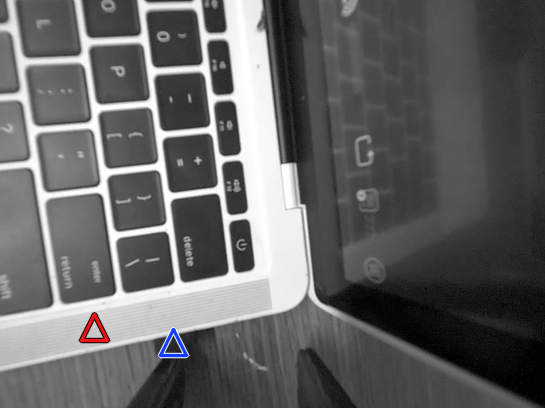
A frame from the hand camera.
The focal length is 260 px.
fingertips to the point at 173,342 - left 2.5 cm, then up 1.0 cm, then back 0.1 cm
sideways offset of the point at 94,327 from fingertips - left 5.0 cm
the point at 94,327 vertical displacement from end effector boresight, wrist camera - up 1.8 cm
